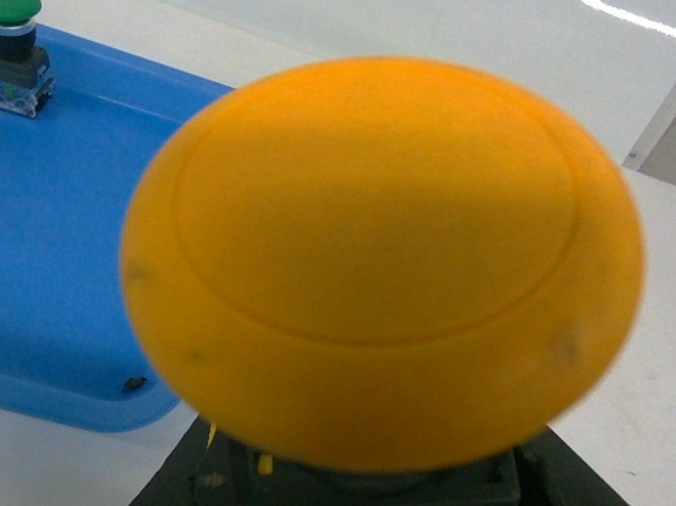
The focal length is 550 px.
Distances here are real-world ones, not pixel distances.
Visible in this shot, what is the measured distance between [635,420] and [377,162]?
36.7 cm

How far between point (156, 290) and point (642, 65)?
1.992 ft

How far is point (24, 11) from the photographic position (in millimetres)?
301

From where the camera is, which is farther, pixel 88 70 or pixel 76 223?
pixel 88 70

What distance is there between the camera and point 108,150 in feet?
1.166

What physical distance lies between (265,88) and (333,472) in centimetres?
5.1

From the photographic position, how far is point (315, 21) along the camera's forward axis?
1.743 feet

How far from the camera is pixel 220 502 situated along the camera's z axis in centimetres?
6.8

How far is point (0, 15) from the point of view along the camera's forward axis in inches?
11.62

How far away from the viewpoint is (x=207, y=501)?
68 mm

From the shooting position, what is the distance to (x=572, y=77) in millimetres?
552

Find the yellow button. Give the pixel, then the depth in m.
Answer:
(384, 238), 0.060 m

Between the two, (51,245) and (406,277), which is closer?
(406,277)

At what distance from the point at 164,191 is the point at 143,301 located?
0.014 metres

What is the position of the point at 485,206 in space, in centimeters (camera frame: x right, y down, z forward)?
(1.6, -0.5, 6.2)

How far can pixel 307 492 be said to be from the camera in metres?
0.070

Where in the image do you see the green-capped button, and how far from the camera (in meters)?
(3, 8), 0.297 meters

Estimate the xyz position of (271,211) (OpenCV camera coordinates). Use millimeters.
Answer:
(-8, -5, 63)

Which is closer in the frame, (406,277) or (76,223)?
(406,277)
